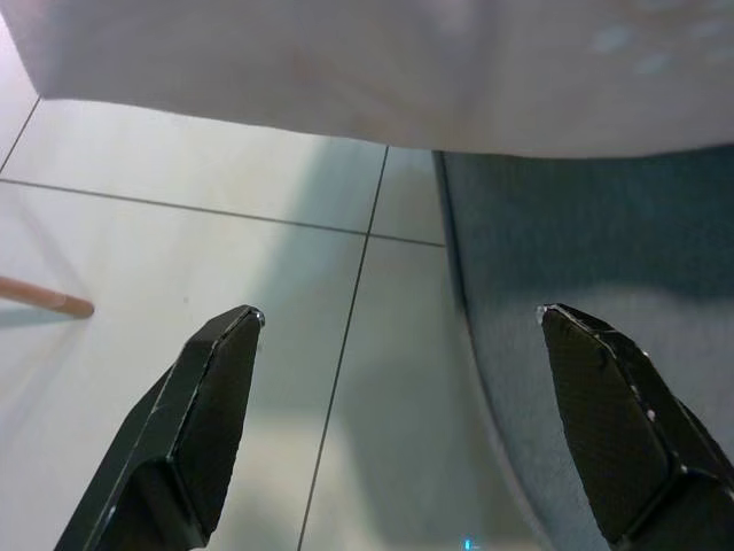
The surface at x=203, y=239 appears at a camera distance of 683 mm.
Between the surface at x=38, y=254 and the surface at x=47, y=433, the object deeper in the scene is the surface at x=38, y=254.
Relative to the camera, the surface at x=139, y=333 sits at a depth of 621 mm.
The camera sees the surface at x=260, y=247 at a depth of 676 mm.
